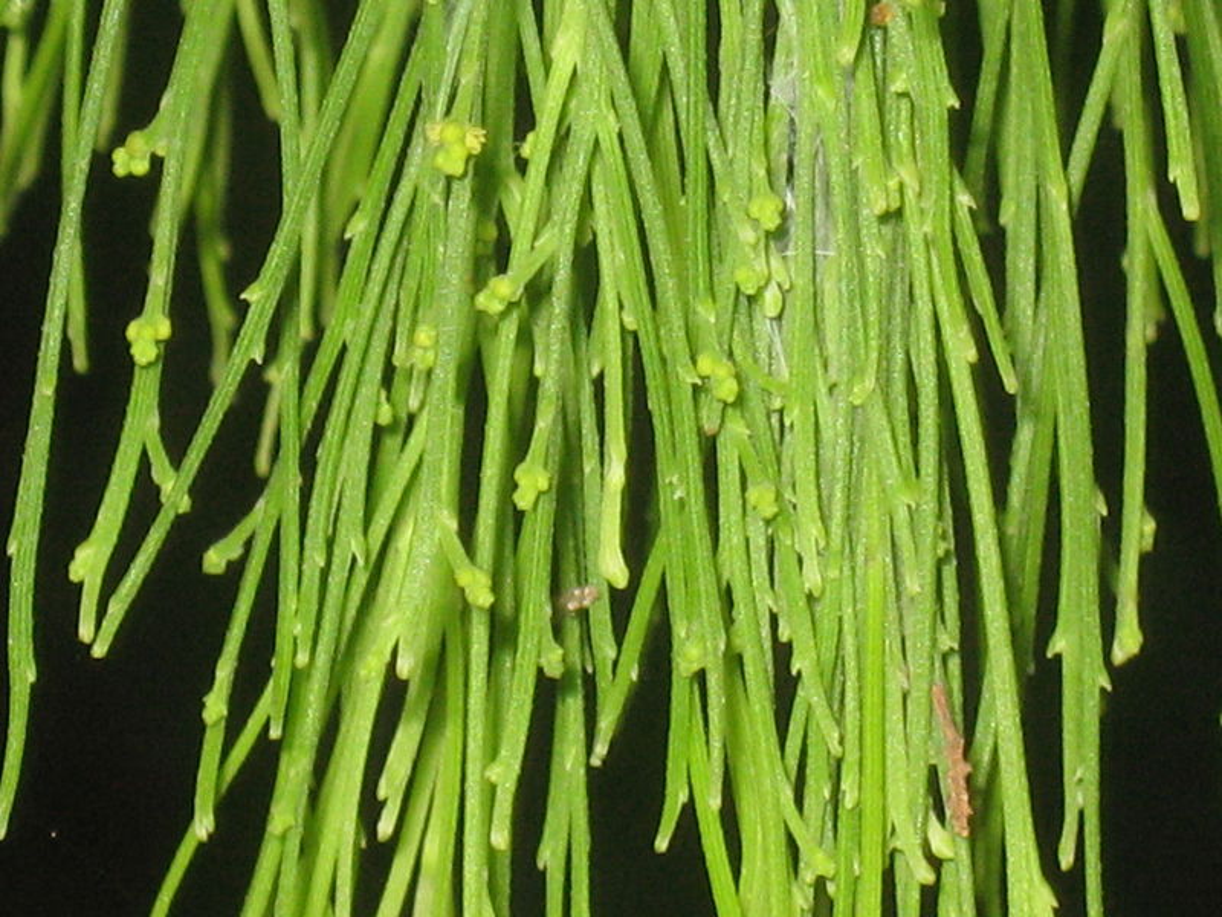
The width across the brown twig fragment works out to 2 mm.
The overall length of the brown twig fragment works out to 13 mm.
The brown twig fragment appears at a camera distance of 206 mm.
